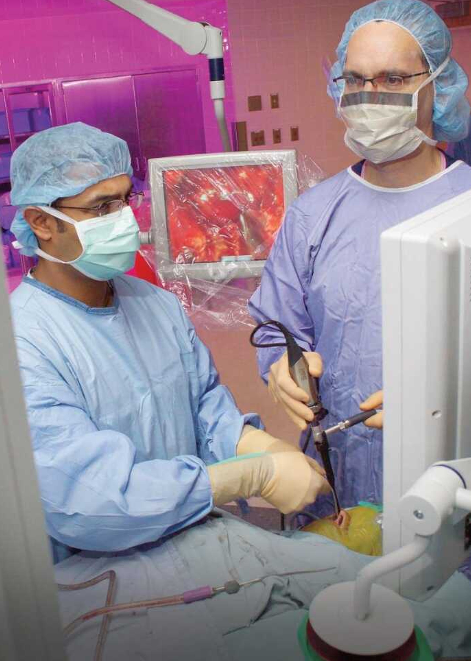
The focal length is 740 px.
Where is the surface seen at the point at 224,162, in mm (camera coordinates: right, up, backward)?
(-33, 501, -2192)

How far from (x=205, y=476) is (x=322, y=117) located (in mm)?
3856

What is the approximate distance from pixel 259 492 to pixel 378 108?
86cm

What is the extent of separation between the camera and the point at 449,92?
167cm

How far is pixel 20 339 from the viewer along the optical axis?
1.32 metres

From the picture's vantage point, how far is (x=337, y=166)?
16.0ft

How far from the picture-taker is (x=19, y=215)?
1.54 meters

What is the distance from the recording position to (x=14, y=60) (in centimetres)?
406

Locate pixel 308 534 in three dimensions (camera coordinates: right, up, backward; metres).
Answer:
(0.13, -0.35, -1.30)

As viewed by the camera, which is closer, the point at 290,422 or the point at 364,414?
the point at 364,414

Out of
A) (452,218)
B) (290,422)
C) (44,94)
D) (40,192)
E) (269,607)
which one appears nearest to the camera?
(452,218)

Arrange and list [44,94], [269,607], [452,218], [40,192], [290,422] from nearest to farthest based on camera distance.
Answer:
1. [452,218]
2. [269,607]
3. [40,192]
4. [290,422]
5. [44,94]

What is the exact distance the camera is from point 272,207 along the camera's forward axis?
224cm

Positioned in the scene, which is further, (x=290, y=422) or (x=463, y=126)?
(x=290, y=422)

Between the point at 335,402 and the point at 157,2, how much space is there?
3.27 meters

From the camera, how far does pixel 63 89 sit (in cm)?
412

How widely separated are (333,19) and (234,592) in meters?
4.28

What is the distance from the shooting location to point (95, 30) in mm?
4136

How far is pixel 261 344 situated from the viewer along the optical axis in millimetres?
1561

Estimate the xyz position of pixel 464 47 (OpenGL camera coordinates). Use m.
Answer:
(1.41, 1.74, -4.54)

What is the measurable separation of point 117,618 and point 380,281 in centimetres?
62

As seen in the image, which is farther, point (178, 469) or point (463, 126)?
point (463, 126)

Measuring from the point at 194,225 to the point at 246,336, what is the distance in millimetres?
476
